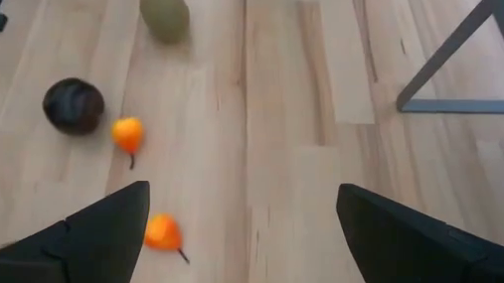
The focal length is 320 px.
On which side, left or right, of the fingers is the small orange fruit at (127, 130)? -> Left.
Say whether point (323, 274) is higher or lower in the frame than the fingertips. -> Lower.
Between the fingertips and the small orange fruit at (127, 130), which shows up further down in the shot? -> The fingertips.
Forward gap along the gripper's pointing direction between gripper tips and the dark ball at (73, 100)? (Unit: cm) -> 20.6 centimeters.
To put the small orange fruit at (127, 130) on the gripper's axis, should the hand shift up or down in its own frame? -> Down.
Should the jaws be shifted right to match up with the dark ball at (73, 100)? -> No.
